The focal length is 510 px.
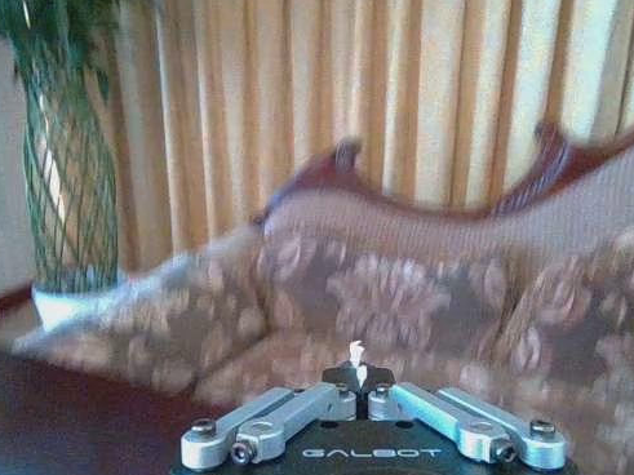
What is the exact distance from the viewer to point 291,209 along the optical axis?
1.613 metres

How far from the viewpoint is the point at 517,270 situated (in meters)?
1.305

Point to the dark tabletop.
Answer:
(40,465)

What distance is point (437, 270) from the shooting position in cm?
132.3

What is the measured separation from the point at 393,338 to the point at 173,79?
1659 millimetres

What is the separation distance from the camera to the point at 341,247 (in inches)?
54.71

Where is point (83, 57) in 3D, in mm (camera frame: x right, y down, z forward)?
(-781, -603, 1728)

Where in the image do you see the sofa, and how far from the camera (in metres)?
(465,297), 1.273 metres

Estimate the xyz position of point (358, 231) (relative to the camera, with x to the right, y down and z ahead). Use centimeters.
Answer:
(12.2, -1.7, 148.6)

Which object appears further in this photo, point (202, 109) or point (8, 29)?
point (202, 109)

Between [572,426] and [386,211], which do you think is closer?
[572,426]

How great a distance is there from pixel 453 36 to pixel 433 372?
4.138 feet

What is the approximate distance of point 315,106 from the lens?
213.3 centimetres

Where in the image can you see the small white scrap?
(358, 358)

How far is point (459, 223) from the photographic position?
147.2 centimetres

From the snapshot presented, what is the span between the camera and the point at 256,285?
1.419m

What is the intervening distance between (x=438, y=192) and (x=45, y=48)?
1471 mm

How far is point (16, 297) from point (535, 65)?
2594 mm

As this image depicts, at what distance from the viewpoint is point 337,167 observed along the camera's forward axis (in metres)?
1.583

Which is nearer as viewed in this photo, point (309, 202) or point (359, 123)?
point (309, 202)
